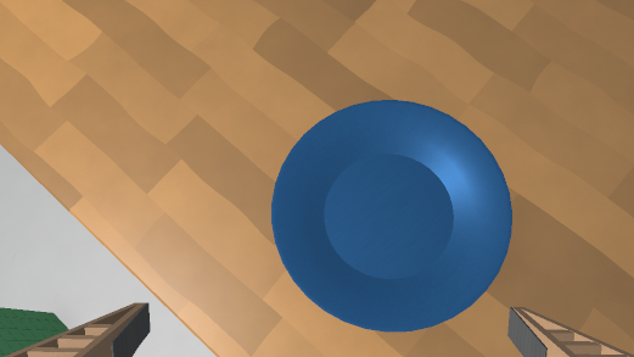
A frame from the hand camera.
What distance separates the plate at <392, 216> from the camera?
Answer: Maybe 14.3 inches.
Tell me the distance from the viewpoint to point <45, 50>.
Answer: Depth: 17.1 inches.
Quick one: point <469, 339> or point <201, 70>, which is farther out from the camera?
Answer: Looks like point <201, 70>.
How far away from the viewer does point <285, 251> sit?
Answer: It's 13.6 inches away.
